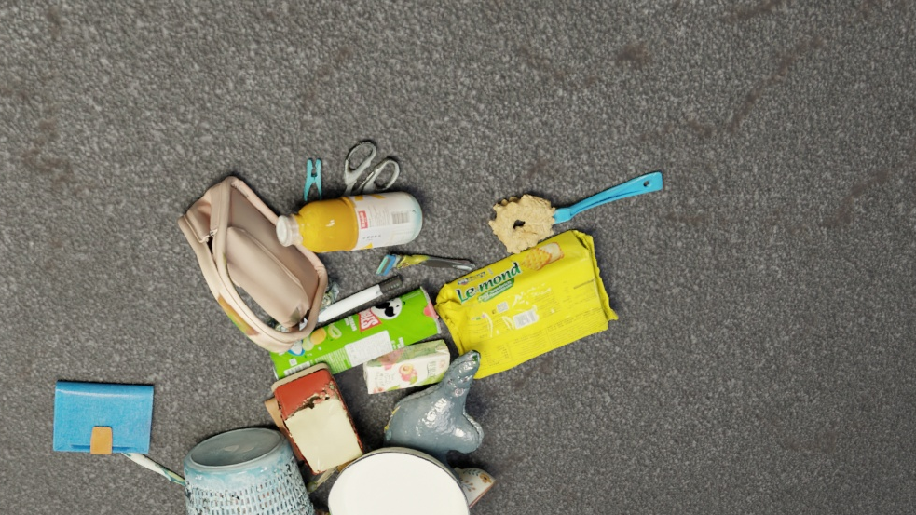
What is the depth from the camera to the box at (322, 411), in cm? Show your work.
Edge pixels: (294, 373), (336, 467)
True size across the line of sight ≈ 14.3 cm
Size in pixels = √((336 − 294)² + (467 − 373)²) = 103 px
Focal length ≈ 860 px
Distance = focal length × true size / size in pixels = 860 × 14.3 / 103 = 119.4 cm
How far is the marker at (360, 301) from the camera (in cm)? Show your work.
Edge pixels: (318, 319), (403, 277)
True size across the line of sight ≈ 13.1 cm
Size in pixels = √((403 − 318)² + (319 − 277)²) = 95 px
Distance = focal length × true size / size in pixels = 860 × 13.1 / 95 = 118.6 cm
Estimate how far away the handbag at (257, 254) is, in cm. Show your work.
Edge pixels: (191, 204), (311, 332)
True size across the line of sight ≈ 21.0 cm
Size in pixels = √((311 − 191)² + (332 − 204)²) = 175 px
Distance = focal length × true size / size in pixels = 860 × 21.0 / 175 = 103.2 cm
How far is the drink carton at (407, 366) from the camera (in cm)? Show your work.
Edge pixels: (363, 376), (450, 358)
True size across the line of sight ≈ 12.8 cm
Size in pixels = √((450 − 363)² + (376 − 358)²) = 89 px
Distance = focal length × true size / size in pixels = 860 × 12.8 / 89 = 123.7 cm
